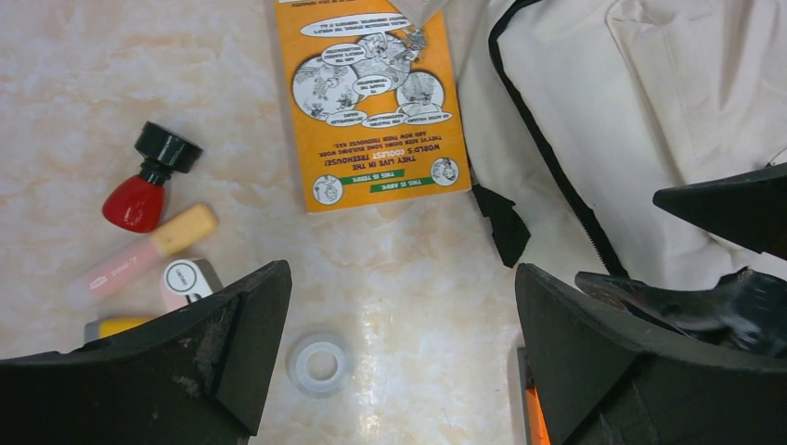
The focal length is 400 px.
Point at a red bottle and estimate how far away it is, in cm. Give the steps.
Position in the image: (138, 197)
Opposite edges: (126, 228), (175, 134)
Apparent size = sqrt((175 - 126)^2 + (228 - 134)^2) = 106 px
Physical size ≈ 7.4 cm
Distance from the camera = focal length * physical size / apparent size = 400 * 7.4 / 106 = 27.9 cm
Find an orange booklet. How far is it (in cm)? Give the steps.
Position in the image: (377, 103)
Opposite edges: (289, 107), (454, 82)
Apparent size = sqrt((454 - 289)^2 + (107 - 82)^2) = 167 px
Physical size ≈ 12.9 cm
Distance from the camera = focal length * physical size / apparent size = 400 * 12.9 / 167 = 30.9 cm
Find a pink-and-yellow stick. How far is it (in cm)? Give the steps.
Position in the image: (138, 255)
Opposite edges: (72, 300), (213, 212)
Apparent size = sqrt((213 - 72)^2 + (300 - 212)^2) = 166 px
Physical size ≈ 12.6 cm
Distance from the camera = focal length * physical size / apparent size = 400 * 12.6 / 166 = 30.4 cm
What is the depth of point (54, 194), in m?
0.30
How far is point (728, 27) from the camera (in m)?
0.31
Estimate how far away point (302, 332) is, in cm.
32.0
